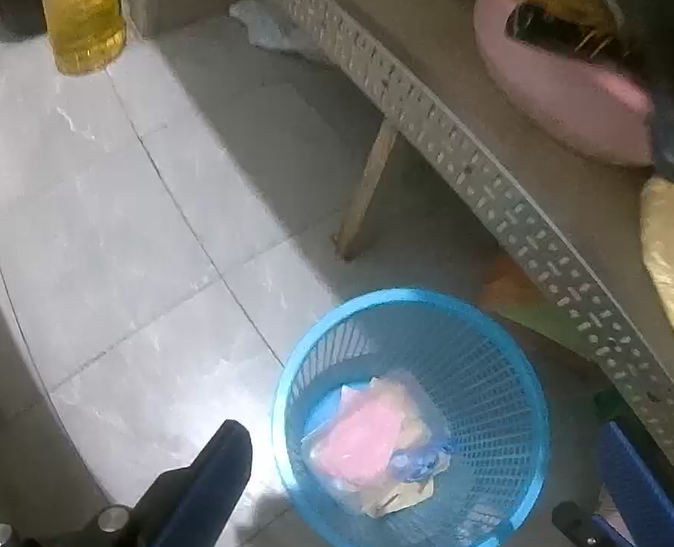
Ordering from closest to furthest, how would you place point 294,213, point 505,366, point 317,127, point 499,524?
1. point 499,524
2. point 505,366
3. point 294,213
4. point 317,127

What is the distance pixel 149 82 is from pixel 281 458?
725mm

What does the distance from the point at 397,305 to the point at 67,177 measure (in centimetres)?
58.8

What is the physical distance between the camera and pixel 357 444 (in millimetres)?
531

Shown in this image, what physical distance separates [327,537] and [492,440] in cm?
21.9

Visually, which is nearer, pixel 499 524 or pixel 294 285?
pixel 499 524

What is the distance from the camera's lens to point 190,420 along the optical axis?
0.541m

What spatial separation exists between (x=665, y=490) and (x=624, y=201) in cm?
31.5

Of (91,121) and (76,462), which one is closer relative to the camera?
(76,462)

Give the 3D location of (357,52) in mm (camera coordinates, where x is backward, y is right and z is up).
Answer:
(-374, 11, 195)

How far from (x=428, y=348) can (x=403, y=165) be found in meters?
0.200

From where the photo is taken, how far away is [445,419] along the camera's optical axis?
0.542 metres

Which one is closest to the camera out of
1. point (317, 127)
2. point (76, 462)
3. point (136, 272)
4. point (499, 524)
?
point (499, 524)

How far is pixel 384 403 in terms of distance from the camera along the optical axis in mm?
556

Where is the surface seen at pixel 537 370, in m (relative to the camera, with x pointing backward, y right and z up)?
(-0.645, 0.304, -0.148)

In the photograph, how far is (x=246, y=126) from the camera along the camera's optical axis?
750 mm

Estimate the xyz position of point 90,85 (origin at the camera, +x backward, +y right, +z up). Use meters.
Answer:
(-0.742, -0.489, 0.359)

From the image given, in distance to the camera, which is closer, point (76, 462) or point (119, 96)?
point (76, 462)

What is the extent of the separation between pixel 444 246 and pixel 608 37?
514 millimetres

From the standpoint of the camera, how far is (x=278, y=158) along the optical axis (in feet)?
2.400

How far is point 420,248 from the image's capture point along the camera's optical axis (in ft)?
2.304

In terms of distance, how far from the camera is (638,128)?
0.821ft

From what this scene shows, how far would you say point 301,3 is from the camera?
40.5 cm
